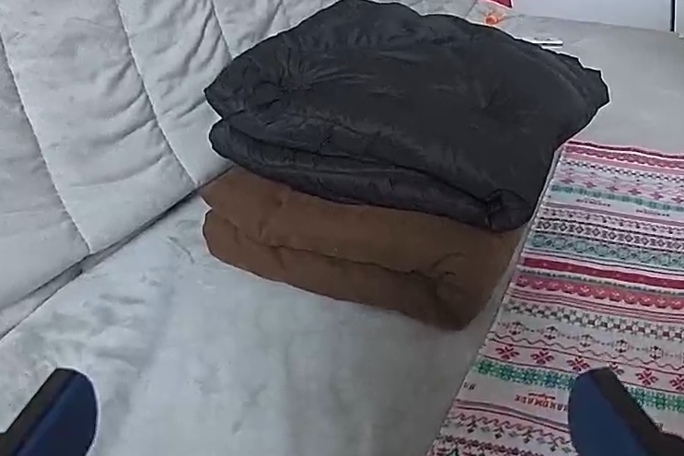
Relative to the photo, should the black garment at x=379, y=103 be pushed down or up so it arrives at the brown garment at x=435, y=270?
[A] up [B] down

B

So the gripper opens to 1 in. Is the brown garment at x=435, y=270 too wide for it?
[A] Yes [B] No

A

